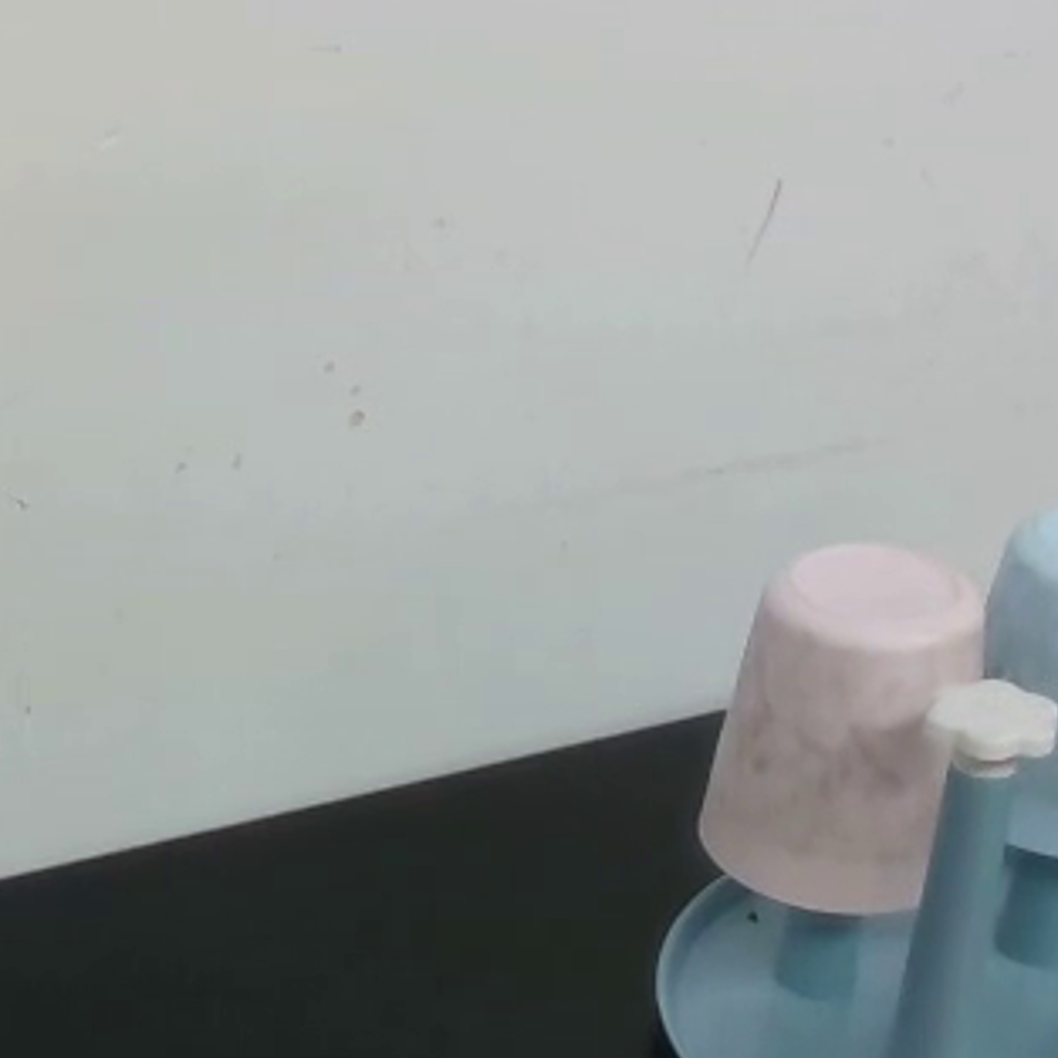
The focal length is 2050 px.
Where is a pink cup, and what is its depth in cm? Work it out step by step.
Location: (823, 785)
Opposite edges: (794, 908), (895, 550)
Size in pixels = sqrt((895 - 794)^2 + (908 - 550)^2) = 372 px
True size: about 10.6 cm
Distance from the camera = focal length * true size / size in pixels = 2050 * 10.6 / 372 = 58.4 cm
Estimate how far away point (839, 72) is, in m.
0.685
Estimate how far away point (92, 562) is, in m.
0.669
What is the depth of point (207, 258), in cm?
62.9
